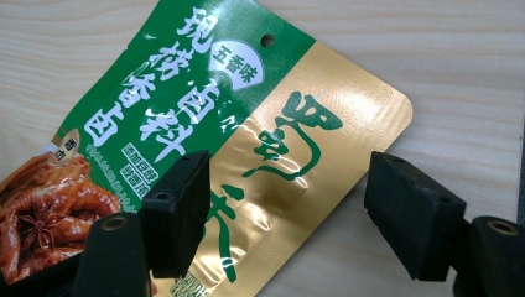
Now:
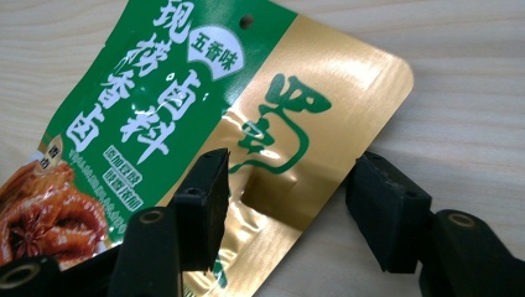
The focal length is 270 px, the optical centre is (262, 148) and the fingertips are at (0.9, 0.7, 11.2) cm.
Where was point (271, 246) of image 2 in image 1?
[280, 245]
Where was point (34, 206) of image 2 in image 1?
[46, 195]
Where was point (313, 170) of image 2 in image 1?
[324, 178]
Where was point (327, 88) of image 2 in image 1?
[340, 109]
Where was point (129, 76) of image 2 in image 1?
[150, 79]
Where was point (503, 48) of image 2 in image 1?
[491, 80]
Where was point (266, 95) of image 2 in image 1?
[283, 109]
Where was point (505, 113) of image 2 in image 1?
[491, 136]
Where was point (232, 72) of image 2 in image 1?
[251, 85]
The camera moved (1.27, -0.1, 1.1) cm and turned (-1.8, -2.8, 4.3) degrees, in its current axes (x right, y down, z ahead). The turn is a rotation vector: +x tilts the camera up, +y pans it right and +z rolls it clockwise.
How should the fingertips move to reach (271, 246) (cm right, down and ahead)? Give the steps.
Match in image 1: (280, 245)
Lens distortion: small
Corrected for the turn = (280, 245) rotated by (1.8, 2.8, -4.3) degrees = (300, 234)
Shift in x = 300 - 271 = 29 px
Pixels from centre = 300 - 262 = 38 px
Depth = (focal length * move right - pixels from centre * move ahead) / shift = (270 * 1.27 - 38 * 1.1) / 29 = (342.9 - 41.8) / 29 = 301.1 / 29 = 10.4 cm
Right of the camera = (x - centre x) * depth / focal length = (271 - 262) * 10.4 / 270 = 0.3 cm
Down from the camera = (y - centre y) * depth / focal length = (246 - 148) * 10.4 / 270 = 3.8 cm
Offset = (right, down, depth) - fingertips = (0.3, 3.8, 10.4) - (0.9, 0.7, 11.2) = (-0.6, 3.1, -0.8) cm
If I closed now, would that point be between the fingertips? no
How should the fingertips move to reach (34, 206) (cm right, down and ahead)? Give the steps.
Match in image 1: (46, 195)
Lens distortion: small
Corrected for the turn = (46, 195) rotated by (1.8, 2.8, -4.3) degrees = (72, 200)
Shift in x = 72 - 34 = 38 px
Pixels from centre = 72 - 262 = -190 px
Depth = (focal length * move right - pixels from centre * move ahead) / shift = (270 * 1.27 - (-190) * 1.1) / 38 = (342.9 - (-209)) / 38 = 551.9 / 38 = 14.5 cm
Right of the camera ~ -12.4 cm
Down from the camera ~ 3.1 cm
Offset = (right, down, depth) - fingertips = (-12.4, 3.1, 14.5) - (0.9, 0.7, 11.2) = (-13.3, 2.4, 3.3) cm
If I closed now, would that point be between the fingertips? no
